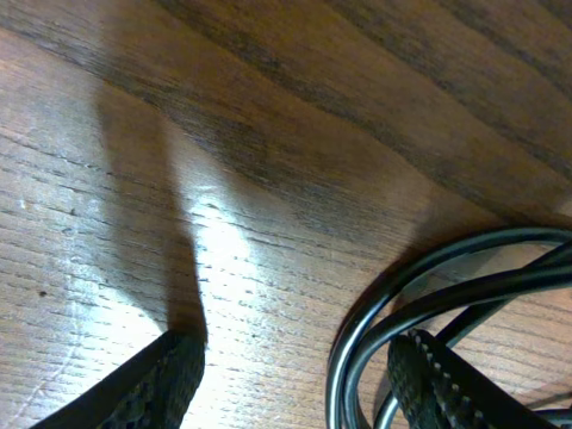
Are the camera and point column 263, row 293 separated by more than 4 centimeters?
yep
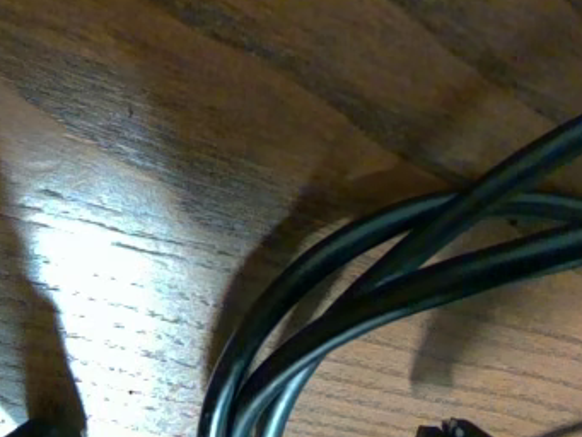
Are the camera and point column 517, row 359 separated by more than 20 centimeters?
nope
